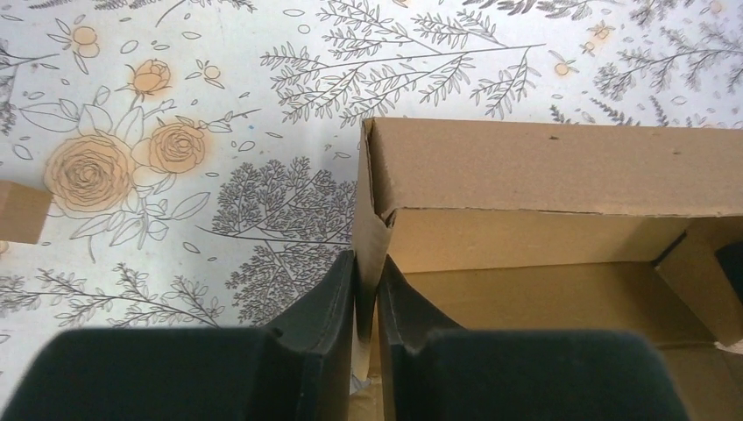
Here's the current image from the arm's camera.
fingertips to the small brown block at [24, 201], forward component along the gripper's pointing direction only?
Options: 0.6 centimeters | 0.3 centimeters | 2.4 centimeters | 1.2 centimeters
2.4 centimeters

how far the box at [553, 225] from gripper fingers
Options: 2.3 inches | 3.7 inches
3.7 inches

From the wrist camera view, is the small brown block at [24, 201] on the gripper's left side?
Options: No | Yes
Yes

